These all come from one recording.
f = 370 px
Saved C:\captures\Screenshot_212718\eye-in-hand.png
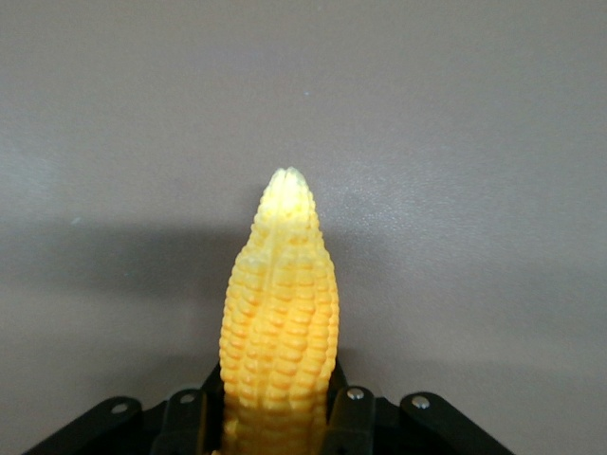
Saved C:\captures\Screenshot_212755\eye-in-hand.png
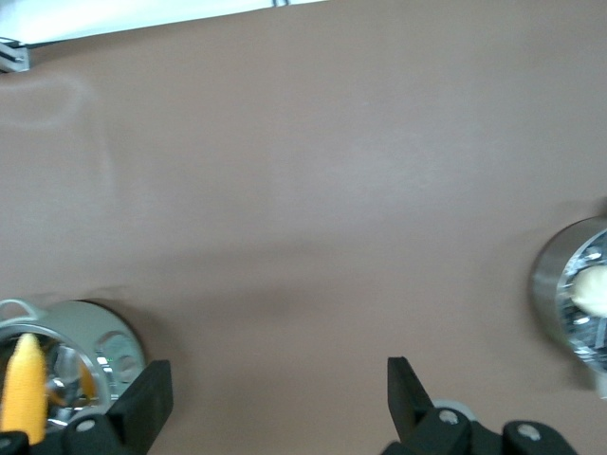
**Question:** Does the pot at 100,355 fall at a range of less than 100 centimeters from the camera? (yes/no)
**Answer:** Yes

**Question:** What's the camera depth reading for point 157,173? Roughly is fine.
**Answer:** ~63 centimeters

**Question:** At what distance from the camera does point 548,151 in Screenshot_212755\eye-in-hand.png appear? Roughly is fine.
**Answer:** ~57 centimeters

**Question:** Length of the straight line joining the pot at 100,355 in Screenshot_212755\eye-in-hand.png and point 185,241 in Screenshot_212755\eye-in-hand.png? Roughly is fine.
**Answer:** ~22 centimeters

